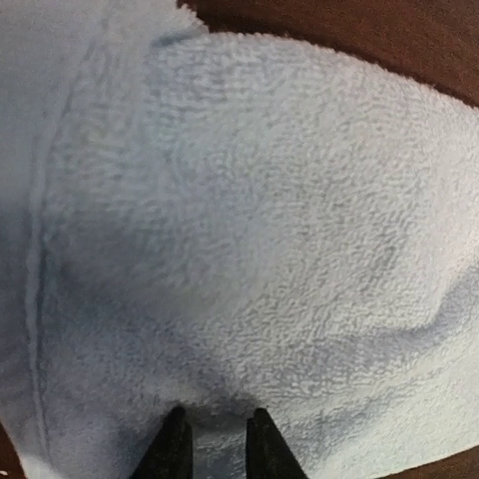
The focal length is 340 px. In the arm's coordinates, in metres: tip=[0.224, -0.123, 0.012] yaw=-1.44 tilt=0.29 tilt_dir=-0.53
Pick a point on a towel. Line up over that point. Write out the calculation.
Towel: pixel (223, 225)
Spot straight below the gripper: (217, 420)
Offset right in the picture ≈ 0.001 m
Offset up in the picture ≈ 0.060 m
Picture right, in the arm's axes = (cos(yaw), sin(yaw)) = (cos(-1.44), sin(-1.44)) = (0.130, -0.991)
Picture up, in the arm's axes = (-sin(yaw), cos(yaw)) = (0.991, 0.130)
Move = offset right × picture right + offset up × picture up = 0.001 × (0.130, -0.991) + 0.060 × (0.991, 0.130) = (0.060, 0.007) m
New position = tip + move = (0.224, -0.123) + (0.060, 0.007) = (0.284, -0.116) m
Length of the move = √(0.060² + 0.007²) = 0.060 m
Lined up before the move (within 0.02 m)? 0.060 ≥ 0.02, so no
